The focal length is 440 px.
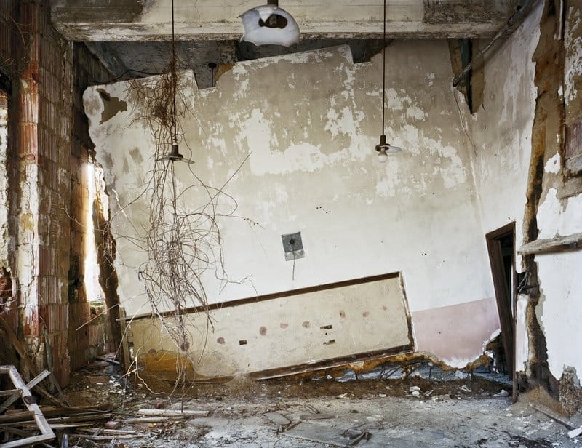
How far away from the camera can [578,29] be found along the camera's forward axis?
10.8 ft

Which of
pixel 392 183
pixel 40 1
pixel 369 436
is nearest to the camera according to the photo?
pixel 369 436

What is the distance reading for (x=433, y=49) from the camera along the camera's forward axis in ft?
17.3

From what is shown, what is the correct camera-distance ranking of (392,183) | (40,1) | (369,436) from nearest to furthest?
(369,436), (40,1), (392,183)

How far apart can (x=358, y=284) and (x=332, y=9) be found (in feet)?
9.46

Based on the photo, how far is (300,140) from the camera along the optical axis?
5145 mm

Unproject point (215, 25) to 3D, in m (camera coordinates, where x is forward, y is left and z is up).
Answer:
(4.24, 0.73, 1.92)

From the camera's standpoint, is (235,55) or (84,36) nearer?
(84,36)

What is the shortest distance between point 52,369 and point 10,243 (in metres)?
1.19

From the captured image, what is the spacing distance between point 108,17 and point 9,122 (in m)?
1.34

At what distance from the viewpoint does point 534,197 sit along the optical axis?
3834 millimetres

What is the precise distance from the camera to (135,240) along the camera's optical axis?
5.03m

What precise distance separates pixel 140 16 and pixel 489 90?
11.9ft

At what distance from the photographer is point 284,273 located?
16.4ft

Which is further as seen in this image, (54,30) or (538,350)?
(54,30)

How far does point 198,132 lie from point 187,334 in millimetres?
2324

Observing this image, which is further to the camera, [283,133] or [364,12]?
[283,133]

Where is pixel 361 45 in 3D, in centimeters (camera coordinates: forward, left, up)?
(577, -92, 234)

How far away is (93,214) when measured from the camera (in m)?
5.46

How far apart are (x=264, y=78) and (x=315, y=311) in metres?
2.77

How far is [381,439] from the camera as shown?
3248mm

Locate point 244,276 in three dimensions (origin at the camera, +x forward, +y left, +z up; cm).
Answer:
(498, 53, -60)

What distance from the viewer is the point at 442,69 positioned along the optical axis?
5.28 metres
